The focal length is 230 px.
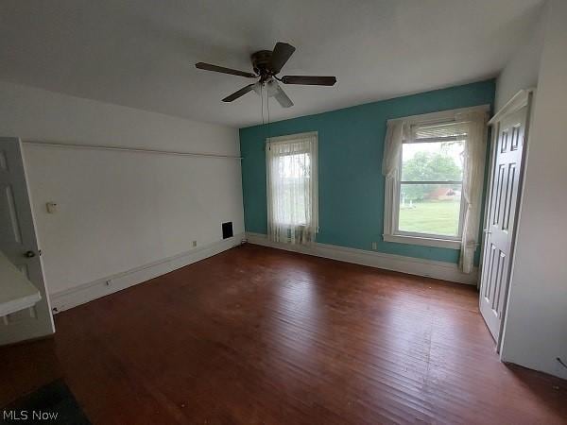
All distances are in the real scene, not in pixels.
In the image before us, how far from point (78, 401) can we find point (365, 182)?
4013 millimetres

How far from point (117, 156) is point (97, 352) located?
2.50 meters

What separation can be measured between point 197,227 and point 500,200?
4406mm

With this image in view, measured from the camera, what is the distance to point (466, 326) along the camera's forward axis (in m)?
2.41

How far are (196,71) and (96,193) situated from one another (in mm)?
2161

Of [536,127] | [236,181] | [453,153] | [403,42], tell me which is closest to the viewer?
[536,127]

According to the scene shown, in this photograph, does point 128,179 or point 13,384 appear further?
point 128,179

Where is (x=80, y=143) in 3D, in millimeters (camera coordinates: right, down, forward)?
(-2601, -891, 2998)

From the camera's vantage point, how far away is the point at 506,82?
2.40 metres

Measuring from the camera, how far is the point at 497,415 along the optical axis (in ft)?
4.97

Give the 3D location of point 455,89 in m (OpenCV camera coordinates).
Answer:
(2.22, -1.59, 3.02)

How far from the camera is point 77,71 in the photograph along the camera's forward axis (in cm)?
229

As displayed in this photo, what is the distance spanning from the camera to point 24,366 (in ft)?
6.61

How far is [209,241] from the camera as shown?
4770 millimetres

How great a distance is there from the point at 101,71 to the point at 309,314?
11.0 ft

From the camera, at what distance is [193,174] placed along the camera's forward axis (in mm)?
4391

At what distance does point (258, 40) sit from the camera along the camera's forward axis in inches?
74.7

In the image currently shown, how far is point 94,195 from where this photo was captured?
3150 millimetres

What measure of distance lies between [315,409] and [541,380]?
175 centimetres

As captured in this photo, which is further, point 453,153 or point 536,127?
point 453,153

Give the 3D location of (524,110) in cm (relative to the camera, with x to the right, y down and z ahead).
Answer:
(187, -79, 181)

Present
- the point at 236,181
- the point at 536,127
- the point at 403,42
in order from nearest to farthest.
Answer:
the point at 536,127 → the point at 403,42 → the point at 236,181

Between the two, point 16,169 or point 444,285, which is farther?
point 444,285
